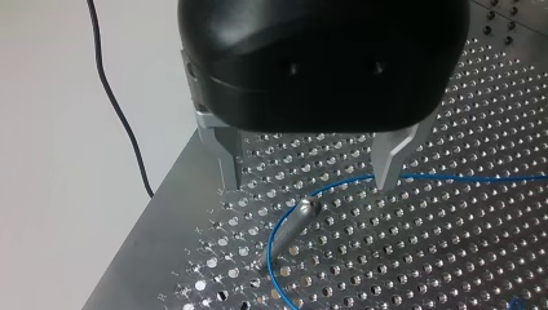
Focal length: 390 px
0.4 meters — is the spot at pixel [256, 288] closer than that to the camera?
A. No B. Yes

B.

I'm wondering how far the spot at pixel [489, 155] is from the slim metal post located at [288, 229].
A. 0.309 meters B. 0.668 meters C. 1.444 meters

A.

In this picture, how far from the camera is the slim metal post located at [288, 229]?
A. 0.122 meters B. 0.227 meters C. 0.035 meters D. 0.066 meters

B.

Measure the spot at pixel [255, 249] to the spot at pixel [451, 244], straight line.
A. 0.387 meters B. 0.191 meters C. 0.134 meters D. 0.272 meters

B.

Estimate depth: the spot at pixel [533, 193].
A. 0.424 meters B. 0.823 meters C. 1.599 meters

A.

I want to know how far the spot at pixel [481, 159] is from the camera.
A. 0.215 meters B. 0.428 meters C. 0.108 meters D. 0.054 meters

B.

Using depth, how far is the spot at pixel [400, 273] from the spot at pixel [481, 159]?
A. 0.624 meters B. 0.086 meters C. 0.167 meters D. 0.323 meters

C.

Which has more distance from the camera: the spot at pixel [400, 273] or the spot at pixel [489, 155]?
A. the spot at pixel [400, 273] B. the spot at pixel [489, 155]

B.

